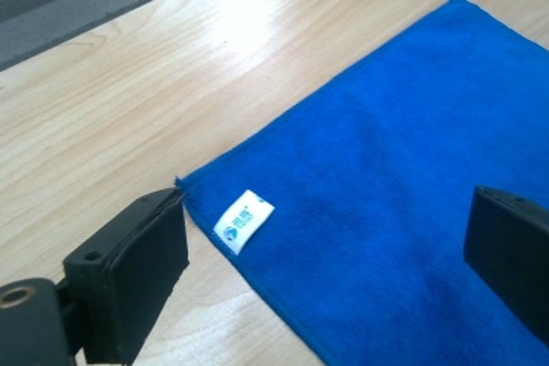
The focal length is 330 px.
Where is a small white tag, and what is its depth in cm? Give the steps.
Pixel: (245, 216)
Endpoints: (224, 241), (260, 197)
Apparent size = √((260 − 224)² + (241 − 197)²) = 57 px
Real size ≈ 3.3 cm
Depth = focal length × real size / apparent size = 330 × 3.3 / 57 = 19.1 cm
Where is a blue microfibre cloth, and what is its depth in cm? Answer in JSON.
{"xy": [461, 111], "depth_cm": 23.8}
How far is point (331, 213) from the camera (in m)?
0.20
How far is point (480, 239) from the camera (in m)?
0.09
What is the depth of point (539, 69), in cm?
26.0
